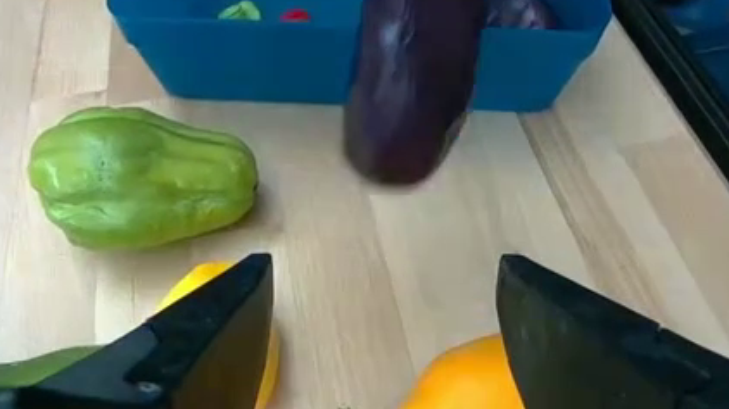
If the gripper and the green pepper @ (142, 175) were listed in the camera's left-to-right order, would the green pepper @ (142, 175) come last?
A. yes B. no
B. no
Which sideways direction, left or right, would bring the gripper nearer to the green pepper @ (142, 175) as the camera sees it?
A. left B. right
A. left
